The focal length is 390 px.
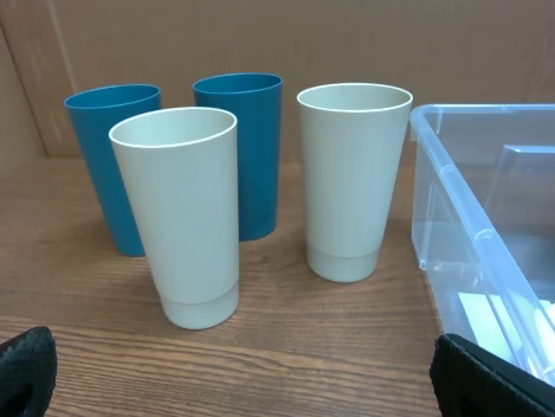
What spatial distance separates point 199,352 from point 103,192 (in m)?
0.190

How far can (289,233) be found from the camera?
446 millimetres

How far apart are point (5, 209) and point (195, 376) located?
42.6 cm

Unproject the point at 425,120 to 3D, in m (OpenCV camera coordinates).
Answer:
(0.130, -0.078, 0.349)

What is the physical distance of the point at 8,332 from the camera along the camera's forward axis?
12.56 inches

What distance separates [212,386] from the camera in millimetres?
273

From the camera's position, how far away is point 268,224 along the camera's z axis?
0.442m

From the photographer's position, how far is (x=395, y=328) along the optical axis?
12.62 inches

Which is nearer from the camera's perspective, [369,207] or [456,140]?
[369,207]

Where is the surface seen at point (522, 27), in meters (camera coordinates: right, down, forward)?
(0.301, -0.223, 0.496)

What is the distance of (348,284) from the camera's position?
0.368 meters

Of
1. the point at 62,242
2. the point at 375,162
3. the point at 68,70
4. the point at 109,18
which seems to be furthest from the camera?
the point at 68,70

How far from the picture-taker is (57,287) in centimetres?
37.1

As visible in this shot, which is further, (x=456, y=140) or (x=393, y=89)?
(x=456, y=140)

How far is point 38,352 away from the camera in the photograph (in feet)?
0.273

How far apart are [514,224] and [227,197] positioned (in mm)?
329

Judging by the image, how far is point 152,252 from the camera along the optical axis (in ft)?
0.934

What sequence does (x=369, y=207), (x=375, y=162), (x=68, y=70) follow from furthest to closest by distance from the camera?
(x=68, y=70) → (x=369, y=207) → (x=375, y=162)

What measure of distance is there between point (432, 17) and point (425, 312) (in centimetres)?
37.7

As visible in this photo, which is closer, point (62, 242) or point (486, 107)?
point (486, 107)

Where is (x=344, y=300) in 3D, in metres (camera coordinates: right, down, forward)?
(0.060, 0.083, 0.351)

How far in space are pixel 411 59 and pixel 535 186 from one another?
23.0cm

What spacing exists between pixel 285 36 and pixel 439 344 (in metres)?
0.518
